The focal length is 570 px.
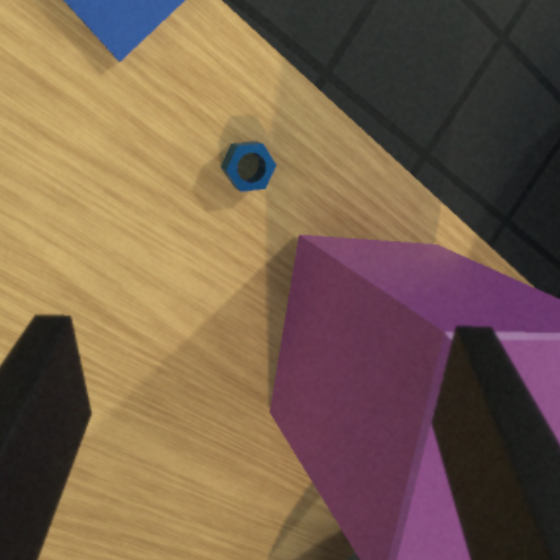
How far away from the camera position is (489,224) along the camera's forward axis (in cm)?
20.3

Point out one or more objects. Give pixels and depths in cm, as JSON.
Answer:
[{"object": "nut", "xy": [259, 175], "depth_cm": 16.3}, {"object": "block", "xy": [388, 382], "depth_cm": 12.7}]

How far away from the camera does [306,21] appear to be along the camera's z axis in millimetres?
158

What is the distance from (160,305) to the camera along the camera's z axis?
0.169 m

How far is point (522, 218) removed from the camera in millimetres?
207

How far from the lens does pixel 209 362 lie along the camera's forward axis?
0.595 feet

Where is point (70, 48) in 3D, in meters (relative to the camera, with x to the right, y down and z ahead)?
(-0.052, -0.058, 0.139)

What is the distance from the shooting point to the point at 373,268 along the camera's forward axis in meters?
0.149

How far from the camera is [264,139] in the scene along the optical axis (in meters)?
0.164

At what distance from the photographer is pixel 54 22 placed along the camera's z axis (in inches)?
5.37

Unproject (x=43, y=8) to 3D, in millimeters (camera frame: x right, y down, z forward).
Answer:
(-57, -65, 135)
